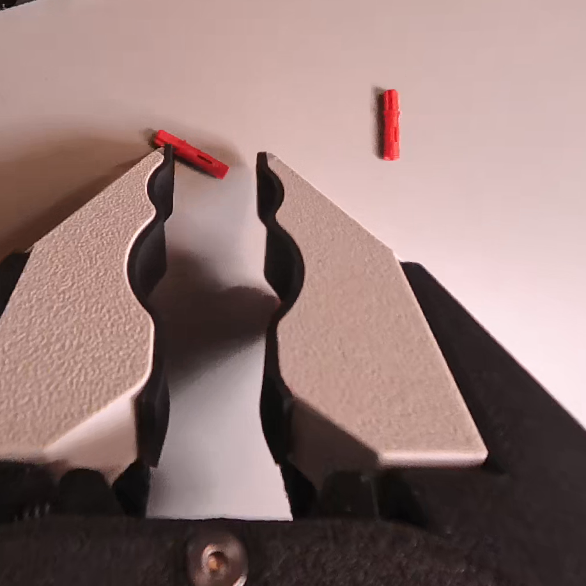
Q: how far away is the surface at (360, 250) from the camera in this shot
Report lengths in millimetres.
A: Depth: 99 mm.
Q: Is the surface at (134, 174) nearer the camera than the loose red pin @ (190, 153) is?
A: Yes
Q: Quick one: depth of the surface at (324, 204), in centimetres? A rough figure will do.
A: Close to 11 cm.
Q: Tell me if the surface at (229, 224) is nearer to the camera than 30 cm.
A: Yes
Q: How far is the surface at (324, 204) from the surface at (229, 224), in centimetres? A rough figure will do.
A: It's about 5 cm.
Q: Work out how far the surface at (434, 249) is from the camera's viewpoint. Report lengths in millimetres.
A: 182 mm from the camera.
